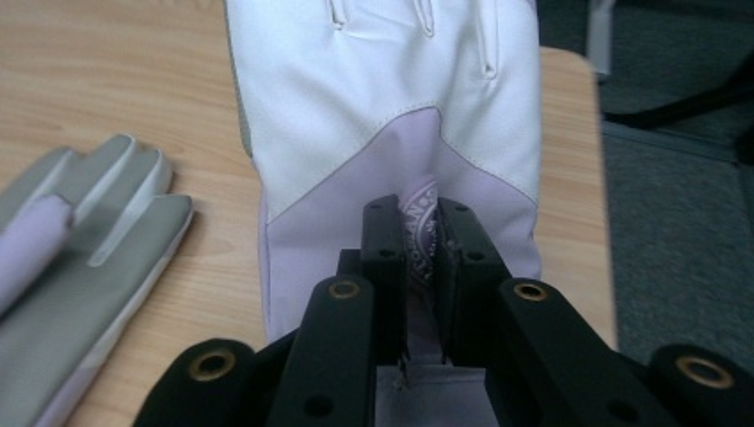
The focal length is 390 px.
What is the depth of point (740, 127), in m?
1.130
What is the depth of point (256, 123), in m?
0.106
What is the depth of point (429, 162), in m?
0.097
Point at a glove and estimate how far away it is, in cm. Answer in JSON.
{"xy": [388, 84], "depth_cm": 9.6}
